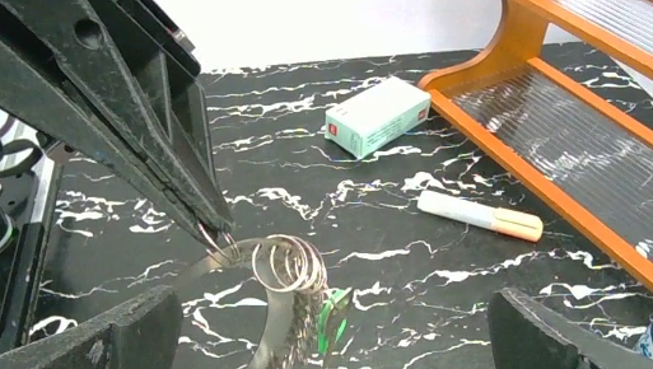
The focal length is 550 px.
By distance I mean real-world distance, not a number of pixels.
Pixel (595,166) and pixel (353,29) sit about 14 in from each other.
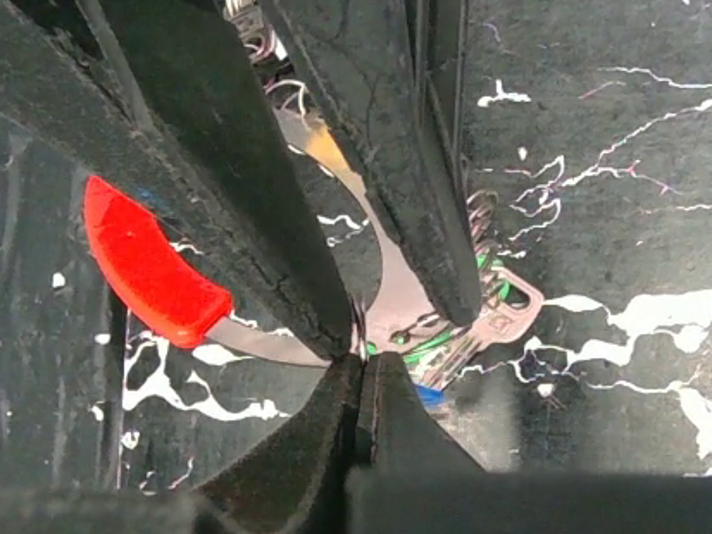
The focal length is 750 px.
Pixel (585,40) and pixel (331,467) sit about 7 in from each other.
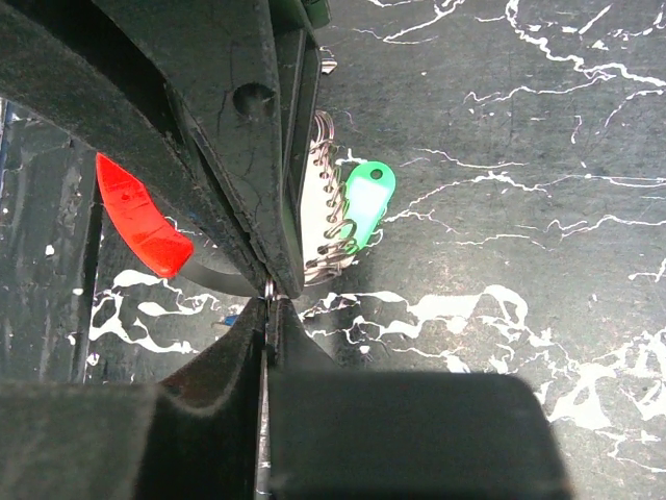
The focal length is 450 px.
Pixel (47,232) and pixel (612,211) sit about 11 in from each other.
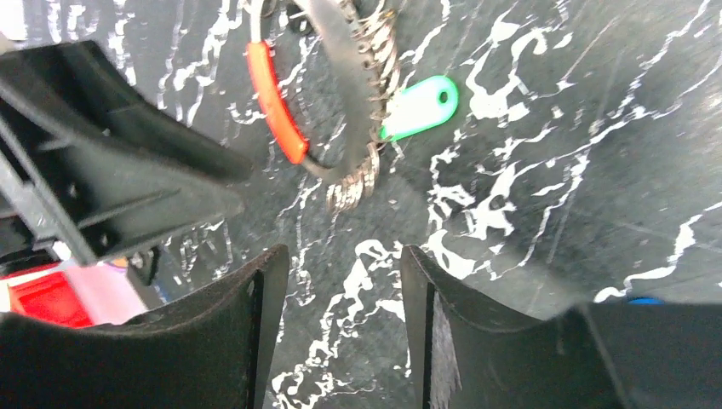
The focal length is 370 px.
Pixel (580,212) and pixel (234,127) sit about 9 in from each other.
